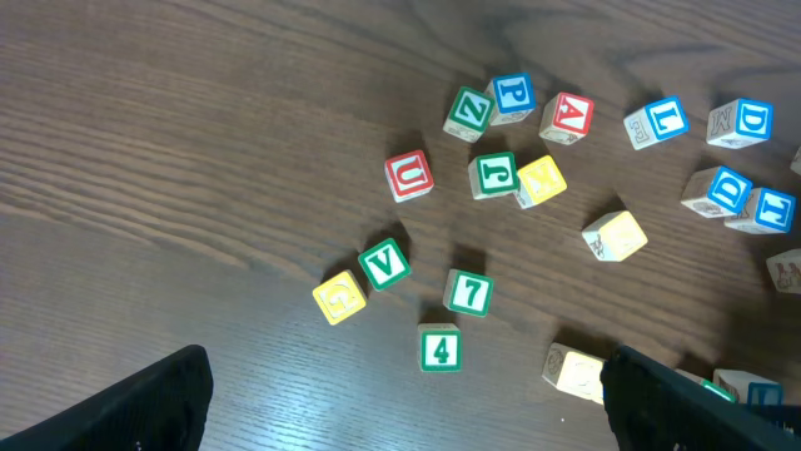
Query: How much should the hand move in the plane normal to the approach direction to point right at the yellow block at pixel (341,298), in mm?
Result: Left: 46 mm; down: 108 mm.
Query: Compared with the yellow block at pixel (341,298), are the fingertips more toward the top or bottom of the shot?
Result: Bottom.
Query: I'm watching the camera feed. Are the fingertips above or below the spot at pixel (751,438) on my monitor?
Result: Above.
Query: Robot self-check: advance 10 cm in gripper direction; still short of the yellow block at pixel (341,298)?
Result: Yes.
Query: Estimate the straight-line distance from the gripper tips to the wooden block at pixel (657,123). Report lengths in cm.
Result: 32.6 cm.
